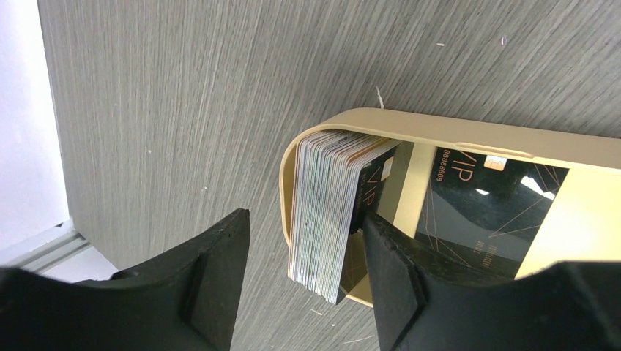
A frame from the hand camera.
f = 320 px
Under 25 centimeters from my fingertips to the tan tray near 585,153? (yes/no)
Answer:
yes
Tell me the sideways offset of the black card near 492,193 relative to the end effector.
Answer:
9.2 centimeters to the right
